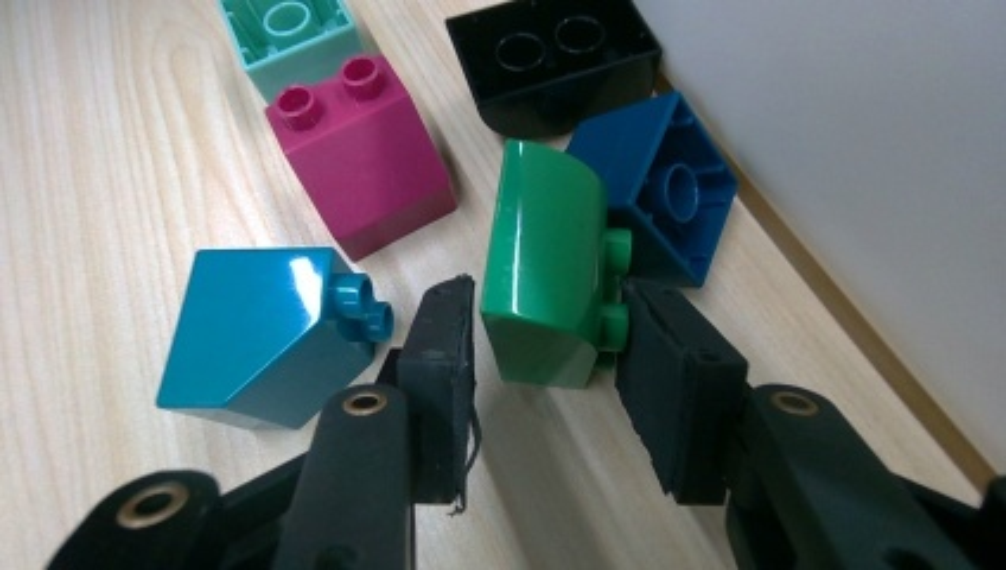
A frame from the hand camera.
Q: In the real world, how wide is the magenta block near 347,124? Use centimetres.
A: Roughly 3.1 cm.
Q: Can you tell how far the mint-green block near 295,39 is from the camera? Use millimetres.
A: Roughly 142 mm.
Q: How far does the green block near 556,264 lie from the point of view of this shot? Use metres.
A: Roughly 0.079 m.
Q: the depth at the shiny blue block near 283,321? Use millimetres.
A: Roughly 96 mm.
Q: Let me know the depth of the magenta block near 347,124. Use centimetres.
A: Roughly 11.7 cm.
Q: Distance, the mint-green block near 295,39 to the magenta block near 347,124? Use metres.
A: Roughly 0.046 m.
